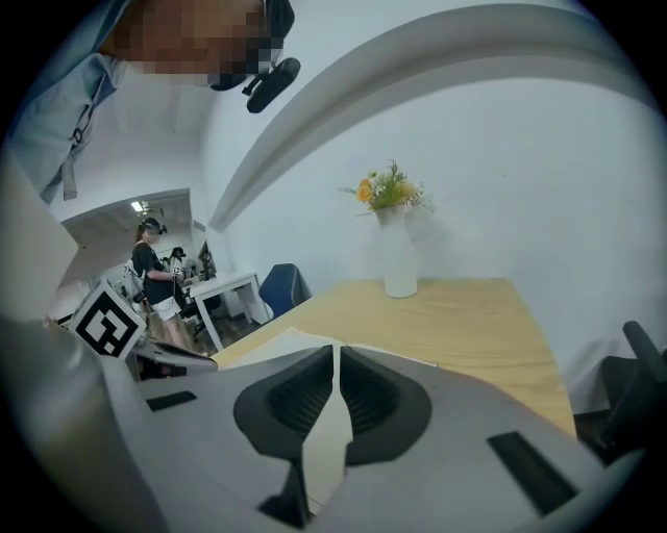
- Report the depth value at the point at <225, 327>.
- 198.6 centimetres
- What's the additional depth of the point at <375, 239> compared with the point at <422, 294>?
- 18.0 centimetres
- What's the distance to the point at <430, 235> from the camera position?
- 44.6 centimetres
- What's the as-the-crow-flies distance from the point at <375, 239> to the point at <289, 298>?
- 57.5 centimetres
